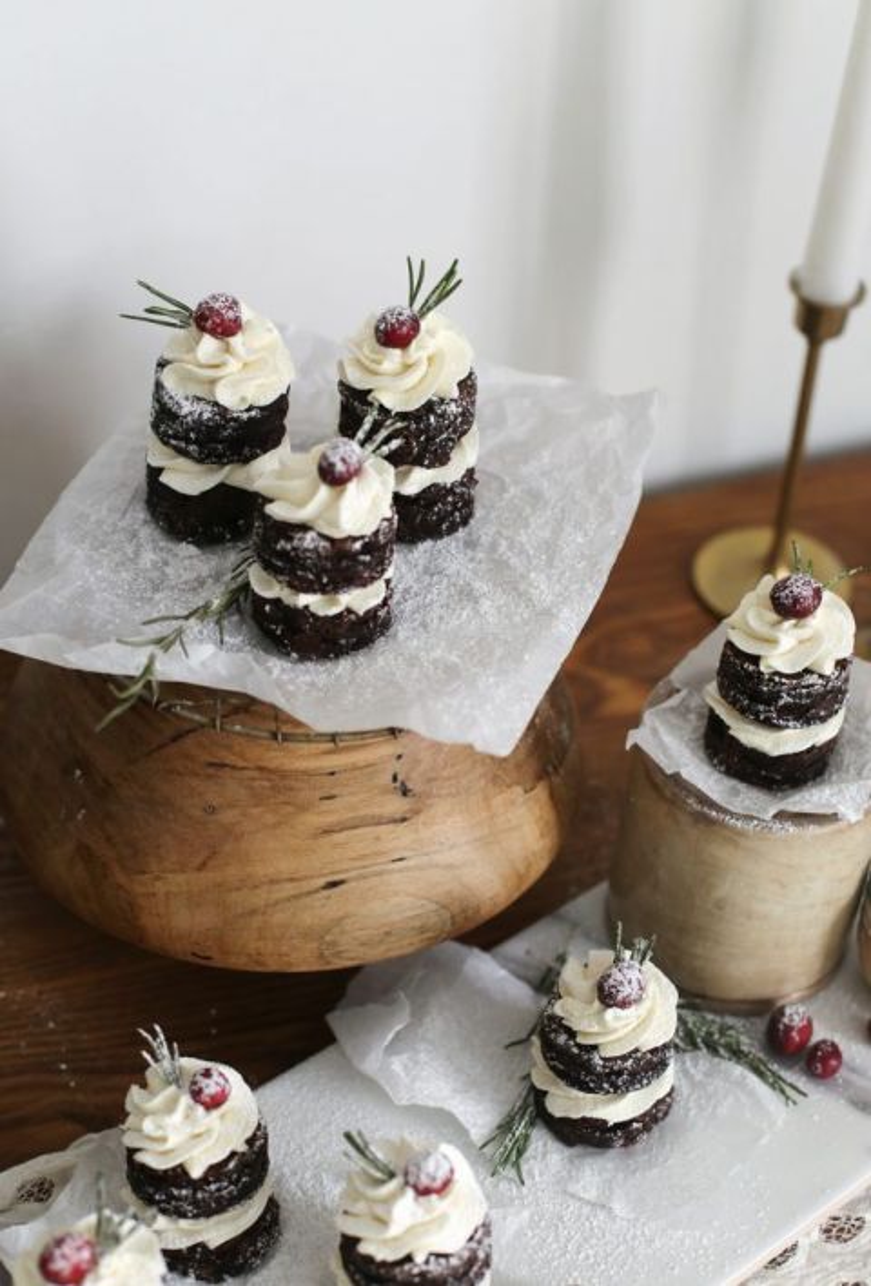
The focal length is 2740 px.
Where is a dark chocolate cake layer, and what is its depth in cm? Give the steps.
Position in the image: (207, 1185)
Endpoints: (137, 1196), (267, 1167)
Apparent size = sqrt((267 - 137)^2 + (1196 - 1167)^2) = 133 px
Physical size: about 4.5 cm
Depth = focal length * physical size / apparent size = 2740 * 4.5 / 133 = 92.7 cm
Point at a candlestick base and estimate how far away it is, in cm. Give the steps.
Position in the image: (750, 565)
Endpoints: (692, 572), (841, 557)
Apparent size = sqrt((841 - 692)^2 + (572 - 557)^2) = 150 px
Physical size: about 6.9 cm
Depth = focal length * physical size / apparent size = 2740 * 6.9 / 150 = 126.0 cm
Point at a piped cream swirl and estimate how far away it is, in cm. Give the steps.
Position in the image: (411, 1212)
Endpoints: (340, 1214), (485, 1205)
Apparent size = sqrt((485 - 340)^2 + (1214 - 1205)^2) = 145 px
Physical size: about 4.7 cm
Depth = focal length * physical size / apparent size = 2740 * 4.7 / 145 = 88.8 cm
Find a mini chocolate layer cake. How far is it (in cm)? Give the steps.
Position in the image: (603, 1129)
Endpoints: (548, 1129), (665, 1118)
Apparent size = sqrt((665 - 548)^2 + (1129 - 1118)^2) = 118 px
Physical size: about 4.2 cm
Depth = focal length * physical size / apparent size = 2740 * 4.2 / 118 = 97.5 cm
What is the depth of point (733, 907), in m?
1.018
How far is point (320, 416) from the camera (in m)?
1.063
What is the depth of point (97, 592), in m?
0.976
